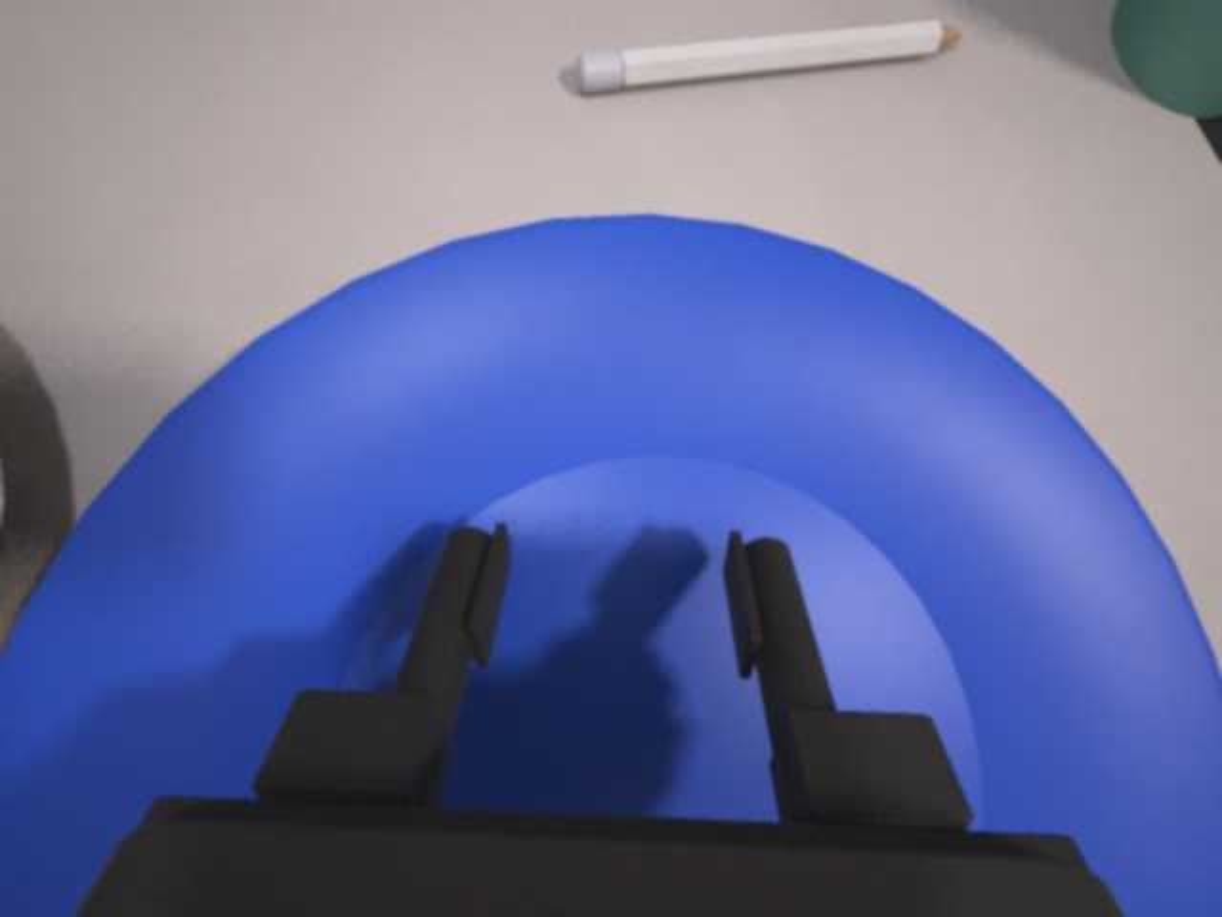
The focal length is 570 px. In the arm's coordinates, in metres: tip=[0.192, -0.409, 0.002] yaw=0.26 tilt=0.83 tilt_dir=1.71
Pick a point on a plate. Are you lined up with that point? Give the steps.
Plate: pixel (619, 535)
Where the gripper would land if lowered vertically: (609, 546)
Gap right in the picture ≈ 0.002 m
Gap up in the picture ≈ 0.003 m
Picture right, in the arm's axes = (cos(yaw), sin(yaw)) = (cos(0.26), sin(0.26)) = (0.966, 0.257)
Picture up, in the arm's axes = (-sin(yaw), cos(yaw)) = (-0.257, 0.966)
Move = gap right × picture right + gap up × picture up = 0.002 × (0.966, 0.257) + 0.003 × (-0.257, 0.966) = (0.001, 0.003) m
Goal = tip + move = (0.192, -0.409) + (0.001, 0.003) = (0.193, -0.406) m
Length of the move = √(0.001² + 0.003²) = 0.003 m
Lined up (within 0.02 m)? 0.003 < 0.02, so yes
